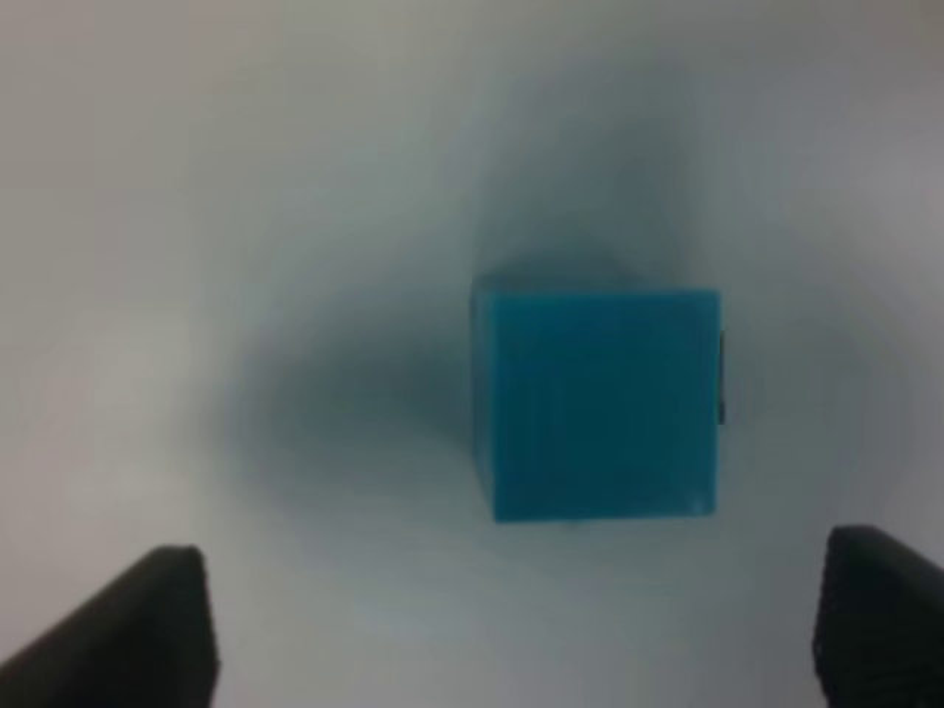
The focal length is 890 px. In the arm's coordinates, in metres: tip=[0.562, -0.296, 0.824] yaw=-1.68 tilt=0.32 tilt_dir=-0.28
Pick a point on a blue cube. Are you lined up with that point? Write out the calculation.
Blue cube: pixel (598, 400)
Going straight down, the gripper lands at: (483, 518)
Offset right in the image ≈ 0.019 m
Offset up in the image ≈ 0.021 m
Image right, in the arm's axes = (cos(yaw), sin(yaw)) = (cos(-1.68), sin(-1.68)) = (-0.109, -0.994)
Image up, in the arm's axes = (-sin(yaw), cos(yaw)) = (0.994, -0.109)
Move = offset right × image right + offset up × image up = 0.019 × (-0.109, -0.994) + 0.021 × (0.994, -0.109) = (0.019, -0.021) m
Target = tip + move = (0.562, -0.296) + (0.019, -0.021) = (0.581, -0.317) m
Length of the move = √(0.019² + (-0.021)²) = 0.028 m
Lined up (within 0.02 m)? 0.028 ≥ 0.02, so no
